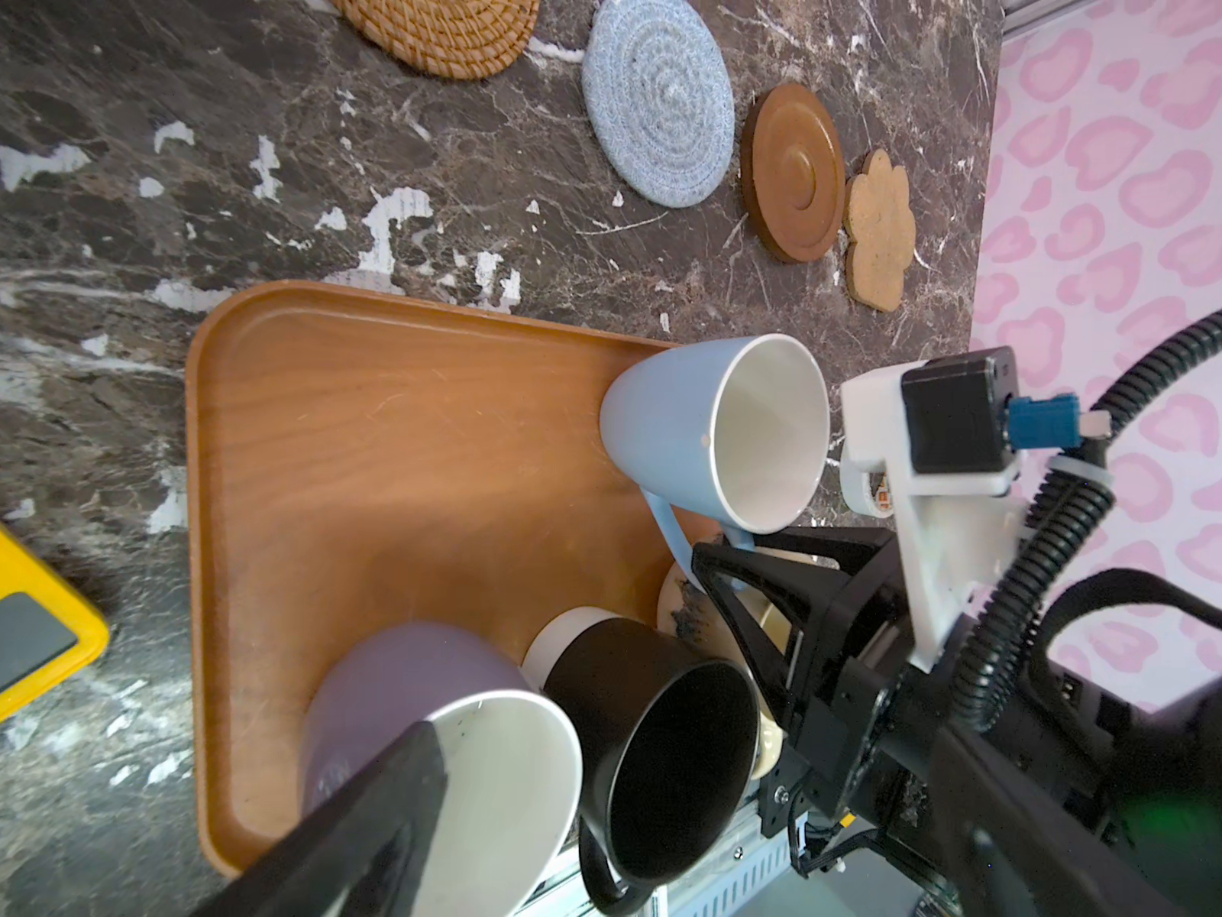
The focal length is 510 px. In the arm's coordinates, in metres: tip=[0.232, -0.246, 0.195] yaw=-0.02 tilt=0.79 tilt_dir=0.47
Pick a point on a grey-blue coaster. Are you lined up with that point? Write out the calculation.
Grey-blue coaster: pixel (657, 84)
Where the gripper would land, going straight down: (401, 541)
Offset right in the picture ≈ 0.142 m
Offset up in the picture ≈ 0.221 m
Picture right, in the arm's axes = (cos(yaw), sin(yaw)) = (cos(-0.02), sin(-0.02)) = (1.000, -0.020)
Picture up, in the arm's axes = (-sin(yaw), cos(yaw)) = (0.020, 1.000)
Move = offset right × picture right + offset up × picture up = 0.142 × (1.000, -0.020) + 0.221 × (0.020, 1.000) = (0.146, 0.218) m
New position = tip + move = (0.232, -0.246) + (0.146, 0.218) = (0.378, -0.028) m
Distance to move = √(0.146² + 0.218²) = 0.262 m
Lined up (within 0.02 m)? 0.262 ≥ 0.02, so no
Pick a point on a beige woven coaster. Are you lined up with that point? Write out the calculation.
Beige woven coaster: pixel (459, 40)
Where the gripper would land, going straight down: (401, 541)
Offset right in the picture ≈ 0.034 m
Offset up in the picture ≈ 0.203 m
Picture right, in the arm's axes = (cos(yaw), sin(yaw)) = (cos(-0.02), sin(-0.02)) = (1.000, -0.020)
Picture up, in the arm's axes = (-sin(yaw), cos(yaw)) = (0.020, 1.000)
Move = offset right × picture right + offset up × picture up = 0.034 × (1.000, -0.020) + 0.203 × (0.020, 1.000) = (0.038, 0.202) m
New position = tip + move = (0.232, -0.246) + (0.038, 0.202) = (0.270, -0.044) m
Distance to move = √(0.038² + 0.202²) = 0.206 m
Lined up (within 0.02 m)? 0.206 ≥ 0.02, so no
